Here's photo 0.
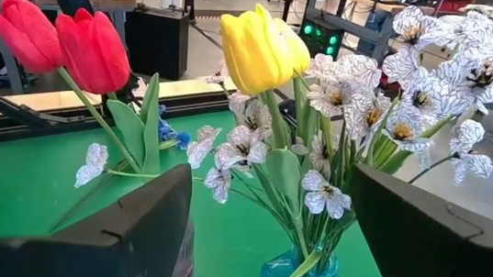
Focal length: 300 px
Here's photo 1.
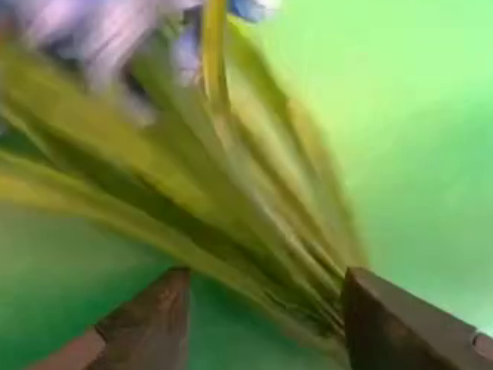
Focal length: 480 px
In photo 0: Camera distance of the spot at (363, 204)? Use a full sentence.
The spot at (363, 204) has a depth from the camera of 9.6 centimeters.
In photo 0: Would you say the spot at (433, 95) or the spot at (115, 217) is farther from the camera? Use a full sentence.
Of the spot at (433, 95) and the spot at (115, 217), the one farther from the camera is the spot at (433, 95).
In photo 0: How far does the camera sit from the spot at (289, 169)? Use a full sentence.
The depth of the spot at (289, 169) is 20.1 centimeters.
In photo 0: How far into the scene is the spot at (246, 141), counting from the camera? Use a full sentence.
The camera depth at the spot at (246, 141) is 19.9 centimeters.
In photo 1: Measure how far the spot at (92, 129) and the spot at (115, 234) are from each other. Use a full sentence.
Measured in 3D, the distance from the spot at (92, 129) to the spot at (115, 234) is 2.5 centimeters.
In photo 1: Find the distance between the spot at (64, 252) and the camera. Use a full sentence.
The spot at (64, 252) appears at a camera distance of 10.8 centimeters.
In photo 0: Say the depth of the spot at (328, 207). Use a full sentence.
From where the picture was taken, the spot at (328, 207) is about 20.4 centimeters away.
